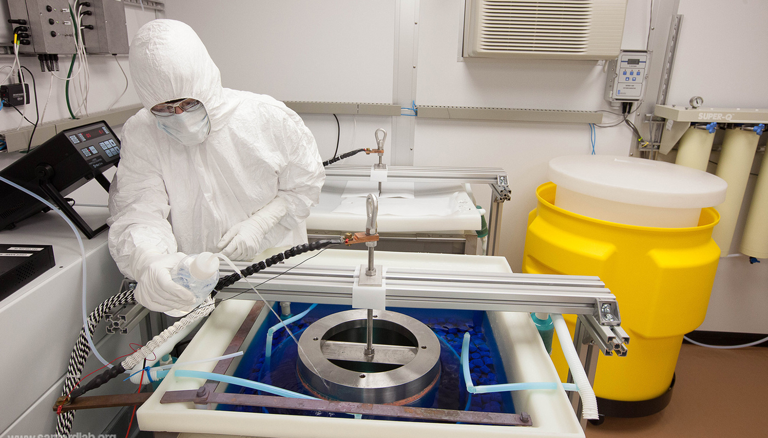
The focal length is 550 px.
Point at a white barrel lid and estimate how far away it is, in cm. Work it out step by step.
Location: (637, 181)
Opposite edges: (549, 169), (724, 192)
Span in the image = sqrt((724 - 549)**2 + (192 - 169)**2) = 177 px
Real span ~ 65.0 cm
Depth = focal length * real span / span in the image = 550 * 65.0 / 177 = 202.0 cm
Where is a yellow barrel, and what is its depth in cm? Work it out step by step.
Location: (636, 282)
Opposite edges: (548, 182), (679, 351)
Span in the image = sqrt((679 - 548)**2 + (351 - 182)**2) = 214 px
Real span ~ 77.2 cm
Depth = focal length * real span / span in the image = 550 * 77.2 / 214 = 198.4 cm
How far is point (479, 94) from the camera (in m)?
2.701
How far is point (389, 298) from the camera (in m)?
1.181
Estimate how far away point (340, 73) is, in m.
2.718
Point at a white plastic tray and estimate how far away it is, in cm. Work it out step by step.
Location: (395, 207)
Opposite edges: (312, 207), (478, 210)
Span in the image = sqrt((478 - 312)**2 + (210 - 207)**2) = 166 px
Real span ~ 69.5 cm
Depth = focal length * real span / span in the image = 550 * 69.5 / 166 = 230.3 cm
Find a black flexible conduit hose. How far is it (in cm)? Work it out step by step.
Location: (128, 297)
Opposite edges: (65, 380), (339, 238)
Span in the image = sqrt((339 - 65)**2 + (380 - 238)**2) = 309 px
Real span ~ 67.0 cm
Depth = focal length * real span / span in the image = 550 * 67.0 / 309 = 119.3 cm
